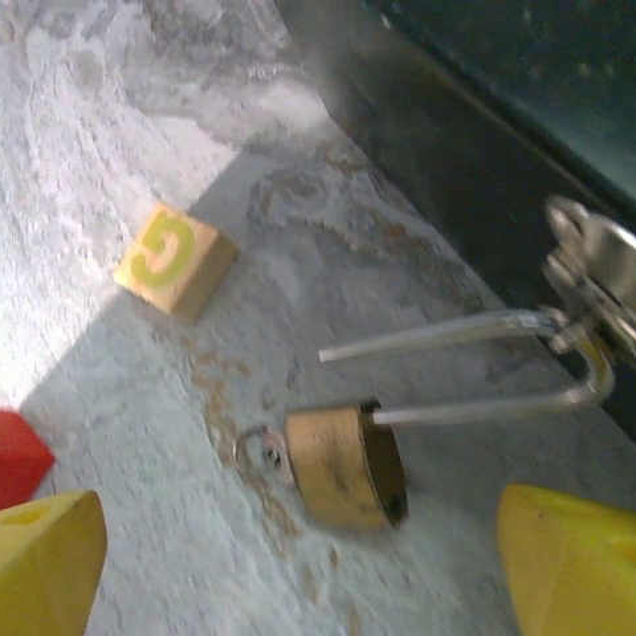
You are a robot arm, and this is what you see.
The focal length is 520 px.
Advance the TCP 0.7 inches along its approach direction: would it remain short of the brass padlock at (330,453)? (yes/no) Yes
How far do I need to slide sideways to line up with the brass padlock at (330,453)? Roughly 0.3 inches right for the brass padlock at (330,453).
